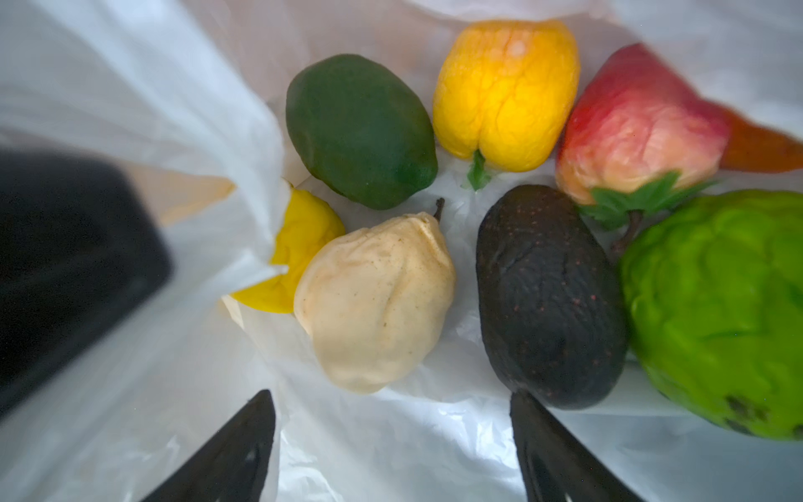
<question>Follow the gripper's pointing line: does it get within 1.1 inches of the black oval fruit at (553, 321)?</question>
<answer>Nope.</answer>
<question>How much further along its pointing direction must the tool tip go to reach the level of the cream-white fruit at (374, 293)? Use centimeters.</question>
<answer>2.6</answer>
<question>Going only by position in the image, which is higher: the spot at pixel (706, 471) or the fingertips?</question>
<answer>The fingertips.</answer>
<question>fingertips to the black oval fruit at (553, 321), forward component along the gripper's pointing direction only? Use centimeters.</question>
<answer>1.5</answer>
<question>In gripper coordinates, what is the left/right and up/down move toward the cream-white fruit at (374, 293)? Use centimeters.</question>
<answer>left: 0.8, then up: 2.5</answer>
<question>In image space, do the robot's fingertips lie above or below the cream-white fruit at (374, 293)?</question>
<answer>Below.</answer>
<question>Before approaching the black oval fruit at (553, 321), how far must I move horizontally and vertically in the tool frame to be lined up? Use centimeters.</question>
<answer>right: 5.5, then up: 2.2</answer>
